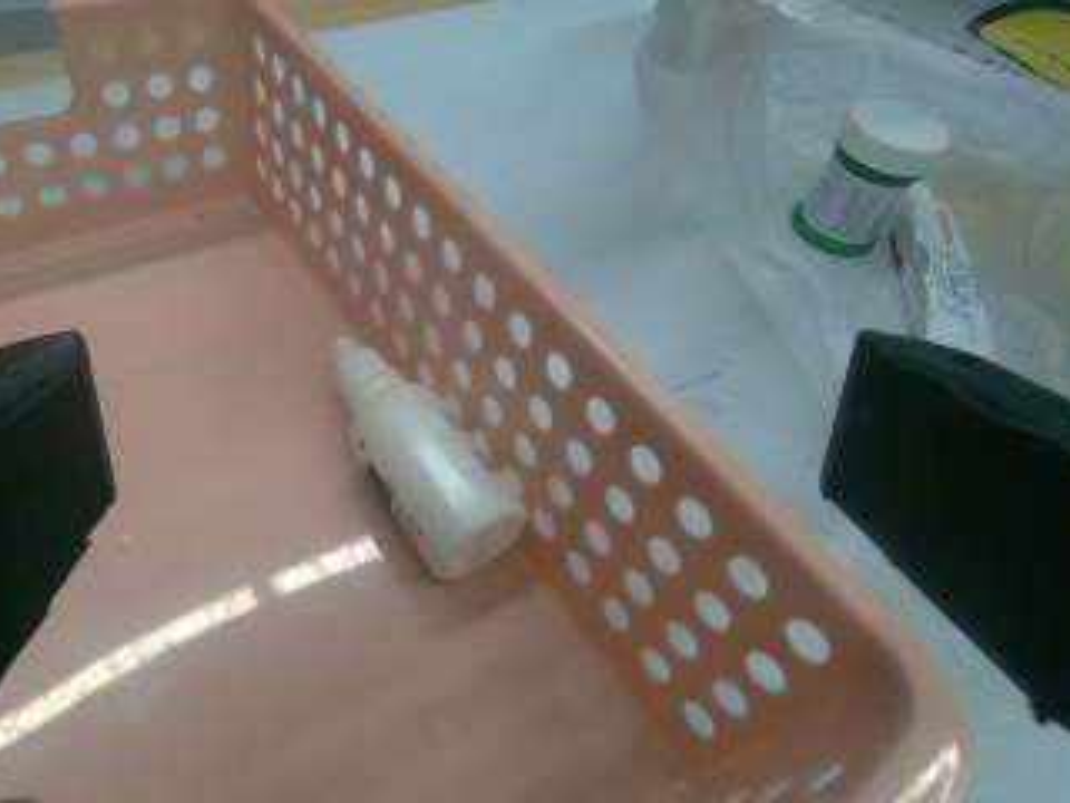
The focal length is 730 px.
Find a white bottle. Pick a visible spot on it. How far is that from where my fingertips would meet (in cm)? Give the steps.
Where the fingertips would meet: pixel (464, 370), depth: about 10.8 cm
White bottle: pixel (459, 510), depth: about 18.7 cm
Ahead = object depth - fingertip depth = 18.7 - 10.8 = 7.9 cm
Right of the fingertips: about 0.2 cm
Down from the fingertips: about 3.2 cm
Straight-line distance = sqrt(ahead^2 + right^2 + down^2) = sqrt(7.9^2 + 0.2^2 + 3.2^2) = 8.5 cm
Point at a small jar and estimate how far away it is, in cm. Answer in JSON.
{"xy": [891, 142], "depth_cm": 28.8}
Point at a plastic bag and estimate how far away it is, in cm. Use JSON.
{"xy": [1044, 235], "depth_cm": 34.0}
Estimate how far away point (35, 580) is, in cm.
7.0
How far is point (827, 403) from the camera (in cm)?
26.6
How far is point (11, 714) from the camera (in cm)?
17.2
